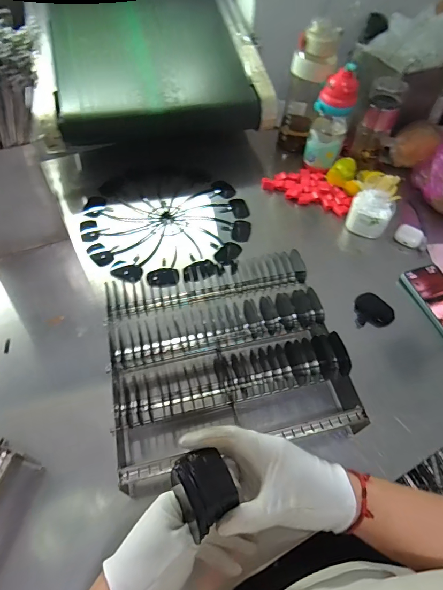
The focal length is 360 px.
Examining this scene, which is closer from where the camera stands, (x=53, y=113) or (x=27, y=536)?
(x=27, y=536)

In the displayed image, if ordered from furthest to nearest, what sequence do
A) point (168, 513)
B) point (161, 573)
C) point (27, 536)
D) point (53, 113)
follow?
point (53, 113)
point (27, 536)
point (168, 513)
point (161, 573)

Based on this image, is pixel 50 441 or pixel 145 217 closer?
pixel 50 441

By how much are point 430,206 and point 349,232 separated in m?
0.21

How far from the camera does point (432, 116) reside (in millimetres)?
849

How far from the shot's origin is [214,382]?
575 mm

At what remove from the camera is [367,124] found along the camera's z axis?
73.3 cm

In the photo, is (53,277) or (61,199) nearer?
(53,277)

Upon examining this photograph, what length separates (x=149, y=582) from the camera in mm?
285

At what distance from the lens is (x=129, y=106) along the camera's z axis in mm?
711

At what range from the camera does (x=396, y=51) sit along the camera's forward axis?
0.71 metres

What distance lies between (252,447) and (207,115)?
0.68m

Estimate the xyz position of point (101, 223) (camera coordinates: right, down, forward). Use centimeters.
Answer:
(-23.8, -14.1, 71.8)

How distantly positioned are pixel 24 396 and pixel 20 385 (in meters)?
0.02

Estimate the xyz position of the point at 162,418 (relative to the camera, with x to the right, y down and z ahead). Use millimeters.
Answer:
(-89, 186, 544)

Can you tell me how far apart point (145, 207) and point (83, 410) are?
406 millimetres

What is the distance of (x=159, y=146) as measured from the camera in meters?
0.76

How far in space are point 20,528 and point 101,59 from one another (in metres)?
0.86

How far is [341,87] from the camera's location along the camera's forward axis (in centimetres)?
68.9

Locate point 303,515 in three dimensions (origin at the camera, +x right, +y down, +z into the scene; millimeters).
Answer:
(68, 184, 302)

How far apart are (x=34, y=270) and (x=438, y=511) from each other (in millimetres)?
701

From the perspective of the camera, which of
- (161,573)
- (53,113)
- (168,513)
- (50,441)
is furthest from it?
(53,113)

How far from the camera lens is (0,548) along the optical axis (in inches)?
18.34
